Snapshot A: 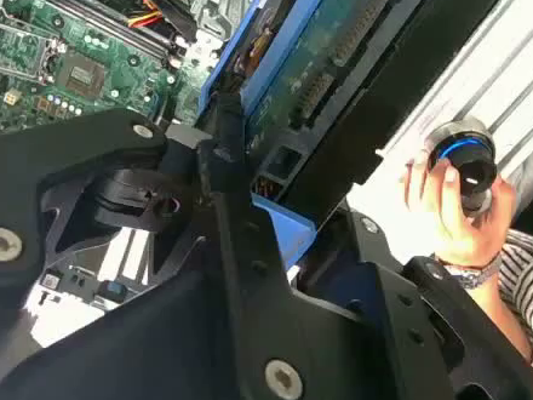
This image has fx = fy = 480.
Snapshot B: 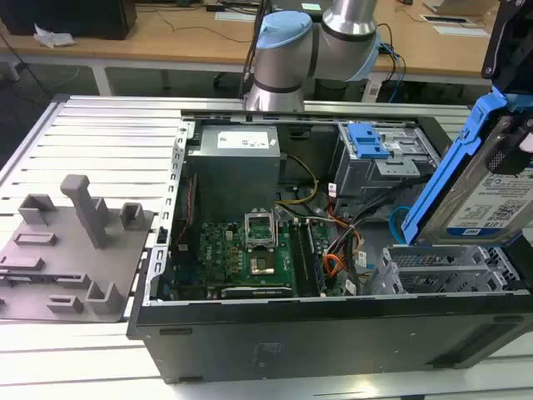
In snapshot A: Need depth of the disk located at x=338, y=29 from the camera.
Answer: About 102 mm.
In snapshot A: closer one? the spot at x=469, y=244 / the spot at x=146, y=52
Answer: That's the spot at x=146, y=52.
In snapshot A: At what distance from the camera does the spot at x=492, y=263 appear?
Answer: That's 554 mm.
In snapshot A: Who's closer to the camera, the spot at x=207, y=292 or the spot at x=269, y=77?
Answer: Going with the spot at x=207, y=292.
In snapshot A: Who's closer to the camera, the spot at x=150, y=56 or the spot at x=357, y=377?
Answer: I'd say the spot at x=357, y=377.
